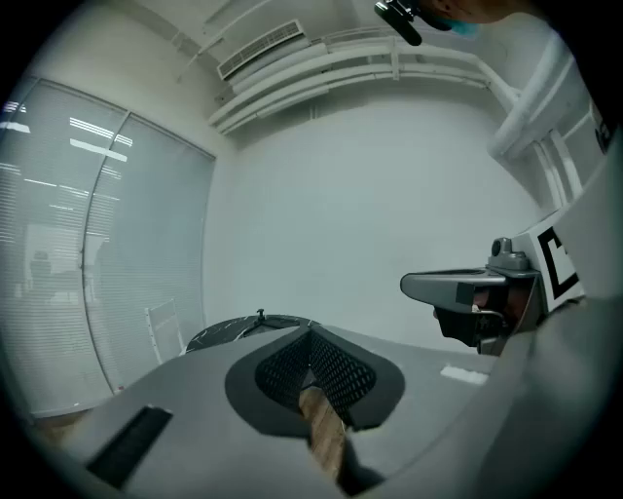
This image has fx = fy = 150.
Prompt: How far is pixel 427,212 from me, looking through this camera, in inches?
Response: Roughly 34.0 inches.

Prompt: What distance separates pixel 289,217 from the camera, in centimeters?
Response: Roughly 128.4 centimeters.

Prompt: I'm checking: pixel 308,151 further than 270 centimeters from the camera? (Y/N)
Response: N.

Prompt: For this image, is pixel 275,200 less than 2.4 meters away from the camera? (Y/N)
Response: Y.

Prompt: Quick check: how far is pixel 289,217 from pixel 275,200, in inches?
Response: Roughly 10.2 inches.

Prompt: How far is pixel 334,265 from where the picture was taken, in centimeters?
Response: Roughly 109.1 centimeters.

